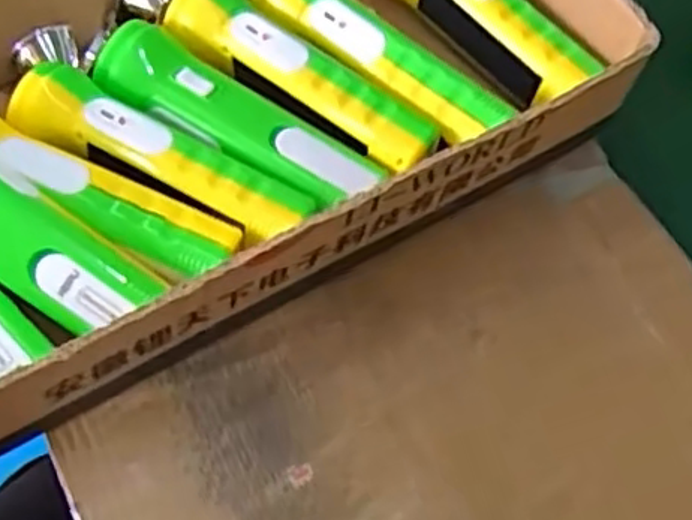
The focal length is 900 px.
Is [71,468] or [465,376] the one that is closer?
[71,468]

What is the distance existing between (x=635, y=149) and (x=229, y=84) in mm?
342

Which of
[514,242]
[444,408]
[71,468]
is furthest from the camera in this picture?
[514,242]

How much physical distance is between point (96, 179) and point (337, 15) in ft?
0.541

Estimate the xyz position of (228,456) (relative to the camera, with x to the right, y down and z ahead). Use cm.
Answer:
(-5.4, 9.0, 41.1)

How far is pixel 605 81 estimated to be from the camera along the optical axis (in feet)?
1.488

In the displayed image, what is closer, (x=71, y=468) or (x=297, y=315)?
(x=71, y=468)

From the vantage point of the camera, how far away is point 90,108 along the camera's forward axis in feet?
1.437

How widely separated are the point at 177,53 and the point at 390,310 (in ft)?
0.575

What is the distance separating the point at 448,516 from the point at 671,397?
0.124m

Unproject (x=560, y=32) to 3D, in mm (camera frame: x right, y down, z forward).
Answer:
(116, -124, 504)

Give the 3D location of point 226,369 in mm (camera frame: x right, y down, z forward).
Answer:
(-58, 53, 435)

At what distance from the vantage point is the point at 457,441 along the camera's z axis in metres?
0.436

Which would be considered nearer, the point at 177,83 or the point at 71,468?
the point at 71,468

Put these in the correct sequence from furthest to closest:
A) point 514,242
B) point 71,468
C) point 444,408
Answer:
point 514,242
point 444,408
point 71,468

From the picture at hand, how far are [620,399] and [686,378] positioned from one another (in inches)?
1.40

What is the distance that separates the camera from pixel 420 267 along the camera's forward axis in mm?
475

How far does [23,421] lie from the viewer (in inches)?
14.60

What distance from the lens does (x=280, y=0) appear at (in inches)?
19.96

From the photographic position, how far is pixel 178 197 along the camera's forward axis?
426 mm

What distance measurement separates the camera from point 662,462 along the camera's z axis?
43.6cm

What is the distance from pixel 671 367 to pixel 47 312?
0.985ft

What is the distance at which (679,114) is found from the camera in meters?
0.665
